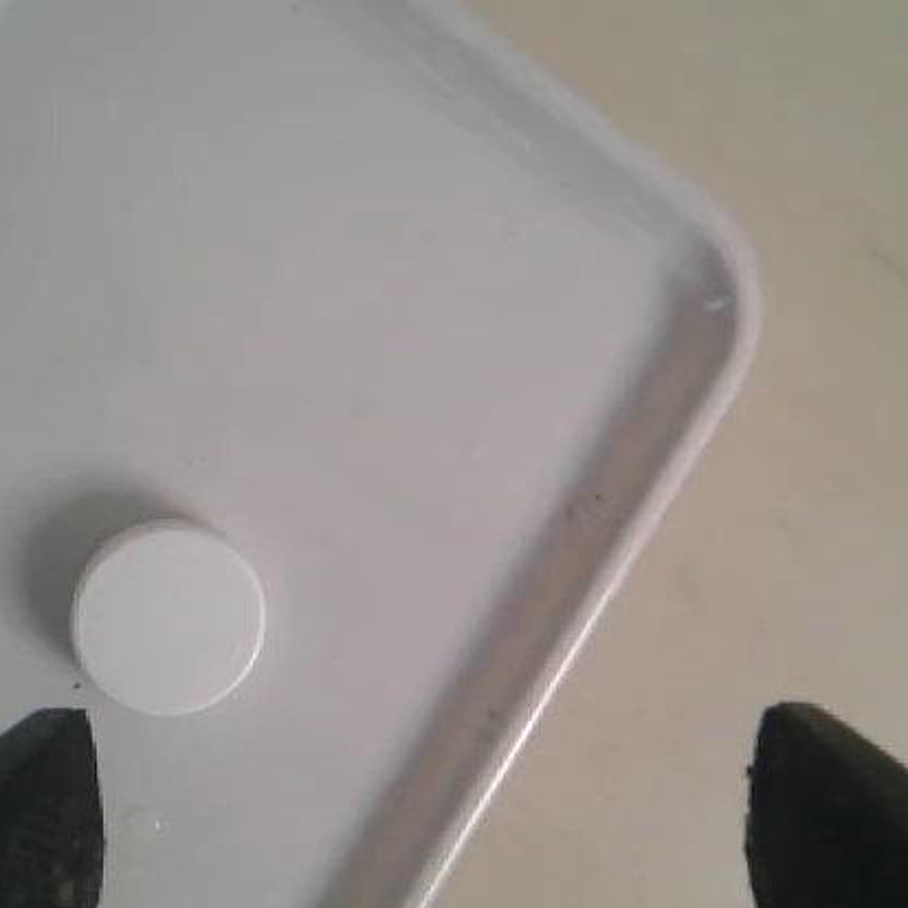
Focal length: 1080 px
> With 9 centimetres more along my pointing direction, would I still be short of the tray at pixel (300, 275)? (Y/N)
Y
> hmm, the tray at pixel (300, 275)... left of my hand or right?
left
